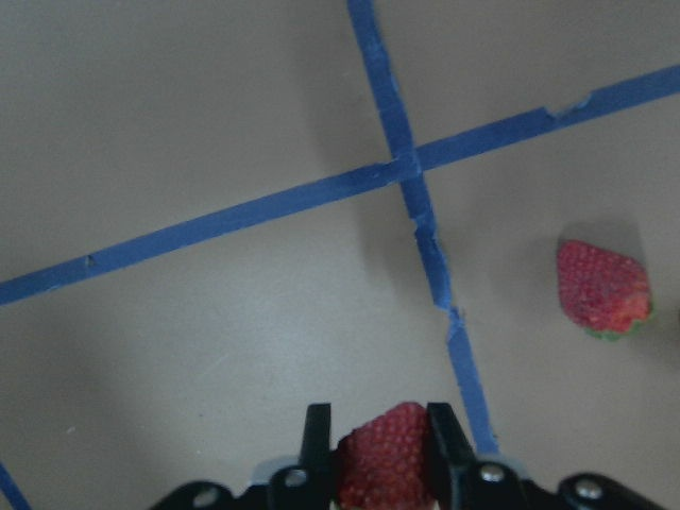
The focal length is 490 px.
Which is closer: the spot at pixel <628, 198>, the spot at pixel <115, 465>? the spot at pixel <628, 198>
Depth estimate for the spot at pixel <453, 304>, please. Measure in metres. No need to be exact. around 0.21 meters
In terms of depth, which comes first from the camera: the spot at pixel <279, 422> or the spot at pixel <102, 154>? the spot at pixel <102, 154>
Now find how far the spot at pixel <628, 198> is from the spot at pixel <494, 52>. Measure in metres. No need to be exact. around 0.08 meters
